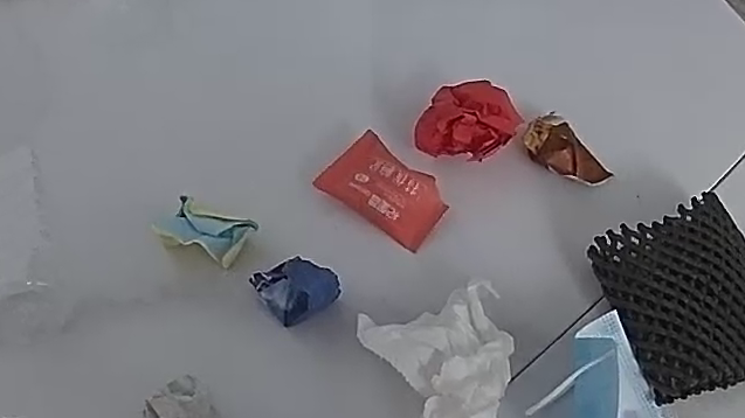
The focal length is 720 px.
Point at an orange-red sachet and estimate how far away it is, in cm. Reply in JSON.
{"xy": [380, 186], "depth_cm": 45.6}
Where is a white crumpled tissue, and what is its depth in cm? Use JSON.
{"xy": [448, 359], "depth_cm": 37.7}
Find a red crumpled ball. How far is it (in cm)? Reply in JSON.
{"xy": [467, 119], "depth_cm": 45.1}
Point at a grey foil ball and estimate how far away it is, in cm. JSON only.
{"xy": [179, 410], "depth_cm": 36.9}
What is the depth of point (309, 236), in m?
0.46
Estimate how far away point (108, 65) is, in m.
0.58
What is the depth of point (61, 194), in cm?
49.6
